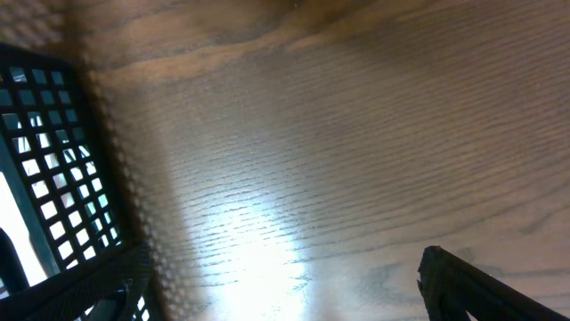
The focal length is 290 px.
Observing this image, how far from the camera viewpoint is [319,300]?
24.3 cm

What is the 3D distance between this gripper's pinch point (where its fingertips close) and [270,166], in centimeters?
12.7

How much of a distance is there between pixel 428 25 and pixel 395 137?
78 mm

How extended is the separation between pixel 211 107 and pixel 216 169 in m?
0.047

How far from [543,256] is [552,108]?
11.7cm

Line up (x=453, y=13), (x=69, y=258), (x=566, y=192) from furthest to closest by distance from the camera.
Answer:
(x=566, y=192), (x=453, y=13), (x=69, y=258)

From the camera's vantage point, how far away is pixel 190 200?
226 mm

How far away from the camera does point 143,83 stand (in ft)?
0.677

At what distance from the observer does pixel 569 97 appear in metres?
0.200

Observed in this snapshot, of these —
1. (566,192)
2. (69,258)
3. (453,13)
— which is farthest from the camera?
(566,192)

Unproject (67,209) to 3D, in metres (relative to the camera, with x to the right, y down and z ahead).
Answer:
(-0.124, 0.029, 0.165)

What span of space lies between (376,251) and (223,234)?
123 mm

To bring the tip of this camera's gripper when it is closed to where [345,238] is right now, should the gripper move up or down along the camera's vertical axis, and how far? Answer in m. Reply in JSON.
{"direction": "down", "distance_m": 0.028}

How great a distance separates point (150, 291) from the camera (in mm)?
240

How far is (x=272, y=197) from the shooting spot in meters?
0.223

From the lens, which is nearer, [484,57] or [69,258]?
[69,258]

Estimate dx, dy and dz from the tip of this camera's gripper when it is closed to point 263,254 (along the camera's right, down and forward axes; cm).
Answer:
(-1.5, 4.2, 14.0)

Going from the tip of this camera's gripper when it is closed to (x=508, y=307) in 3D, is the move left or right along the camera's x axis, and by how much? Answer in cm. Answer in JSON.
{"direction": "right", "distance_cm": 4.8}

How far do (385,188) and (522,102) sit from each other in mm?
112

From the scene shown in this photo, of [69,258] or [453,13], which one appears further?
[453,13]

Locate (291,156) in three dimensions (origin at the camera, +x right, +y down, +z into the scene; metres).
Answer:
(0.007, -0.002, 0.216)

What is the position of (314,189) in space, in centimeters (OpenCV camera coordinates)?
(2.5, 2.3, 22.1)

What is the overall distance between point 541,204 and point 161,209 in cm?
29.4

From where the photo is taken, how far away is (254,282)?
241 millimetres

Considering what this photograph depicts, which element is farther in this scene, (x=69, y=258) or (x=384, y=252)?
(x=384, y=252)

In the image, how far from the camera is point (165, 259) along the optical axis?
23.8 cm

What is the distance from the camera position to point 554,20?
19.0cm
